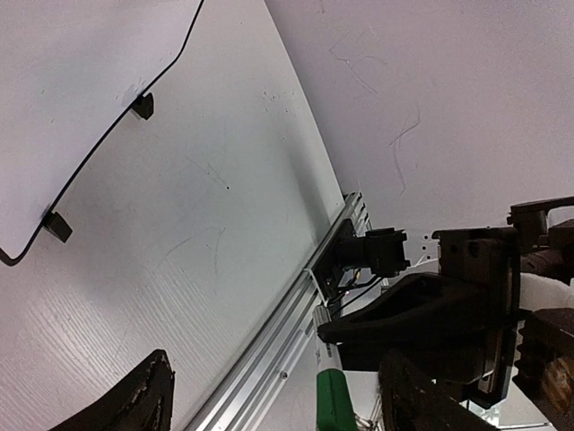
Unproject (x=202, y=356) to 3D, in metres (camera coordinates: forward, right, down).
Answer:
(0.320, -0.090, 0.169)

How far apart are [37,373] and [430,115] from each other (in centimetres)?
73.4

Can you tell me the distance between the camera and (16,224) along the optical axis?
0.18 meters

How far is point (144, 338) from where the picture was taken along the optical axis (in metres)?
0.27

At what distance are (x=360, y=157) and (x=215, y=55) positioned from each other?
40.3 centimetres

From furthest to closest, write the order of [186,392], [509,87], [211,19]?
[509,87], [211,19], [186,392]

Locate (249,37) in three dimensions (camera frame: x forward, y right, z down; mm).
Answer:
(500, -54, -317)

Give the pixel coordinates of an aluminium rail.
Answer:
(269,360)

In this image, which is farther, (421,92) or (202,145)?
(421,92)

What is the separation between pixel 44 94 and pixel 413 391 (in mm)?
331

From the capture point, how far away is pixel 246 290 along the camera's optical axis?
1.310ft

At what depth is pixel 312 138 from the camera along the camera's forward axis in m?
0.63

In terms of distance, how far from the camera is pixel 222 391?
322 mm

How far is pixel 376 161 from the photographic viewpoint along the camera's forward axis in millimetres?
669

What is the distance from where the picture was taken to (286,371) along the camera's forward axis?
0.41 m

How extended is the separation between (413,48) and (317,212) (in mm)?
394

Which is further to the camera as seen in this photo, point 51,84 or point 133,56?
point 133,56

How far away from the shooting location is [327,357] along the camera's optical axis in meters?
0.12
